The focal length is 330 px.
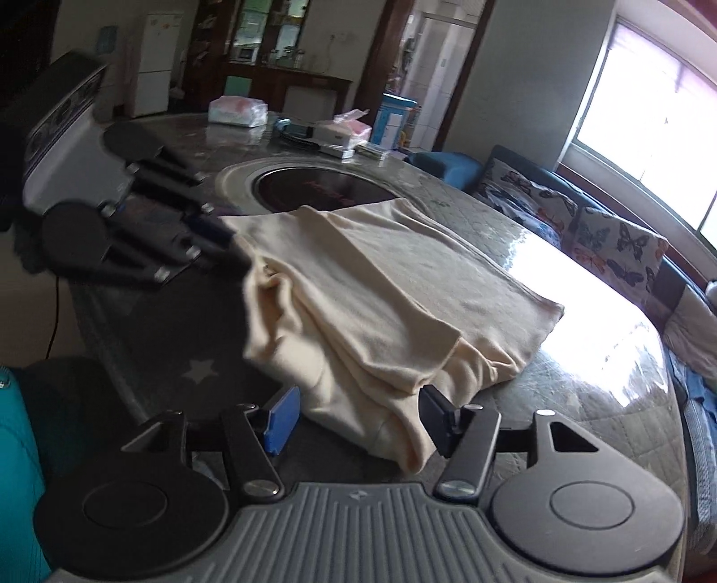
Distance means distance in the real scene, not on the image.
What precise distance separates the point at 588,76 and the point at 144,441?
2.427 meters

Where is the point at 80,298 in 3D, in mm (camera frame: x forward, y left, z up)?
(187, 214, 11)

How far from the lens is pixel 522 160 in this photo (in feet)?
5.706

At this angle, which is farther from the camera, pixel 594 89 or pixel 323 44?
pixel 323 44

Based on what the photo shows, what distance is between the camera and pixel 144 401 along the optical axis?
0.505 feet

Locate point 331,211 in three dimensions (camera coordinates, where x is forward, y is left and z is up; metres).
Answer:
(0.380, 0.033, 0.119)

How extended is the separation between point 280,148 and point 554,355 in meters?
0.560

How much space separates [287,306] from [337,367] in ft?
0.167

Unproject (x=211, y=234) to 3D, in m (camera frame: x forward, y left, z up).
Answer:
(0.203, 0.099, 0.052)

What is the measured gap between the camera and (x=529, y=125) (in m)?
1.693

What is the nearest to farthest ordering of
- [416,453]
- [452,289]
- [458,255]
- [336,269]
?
[416,453], [336,269], [452,289], [458,255]

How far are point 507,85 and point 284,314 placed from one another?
90.61 inches

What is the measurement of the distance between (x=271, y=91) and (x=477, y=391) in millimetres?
2827

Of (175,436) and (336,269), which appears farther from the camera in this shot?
(336,269)

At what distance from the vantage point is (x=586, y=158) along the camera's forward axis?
1971mm

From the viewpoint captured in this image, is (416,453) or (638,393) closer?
(416,453)

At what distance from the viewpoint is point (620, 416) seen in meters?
0.251

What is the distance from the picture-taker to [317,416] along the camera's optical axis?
0.568ft

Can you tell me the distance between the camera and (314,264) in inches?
10.74

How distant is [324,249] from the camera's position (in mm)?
292

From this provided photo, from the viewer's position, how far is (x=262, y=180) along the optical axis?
43.0 centimetres

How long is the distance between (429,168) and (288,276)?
1.404m

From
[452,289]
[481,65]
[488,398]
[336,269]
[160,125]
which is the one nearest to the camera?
[488,398]
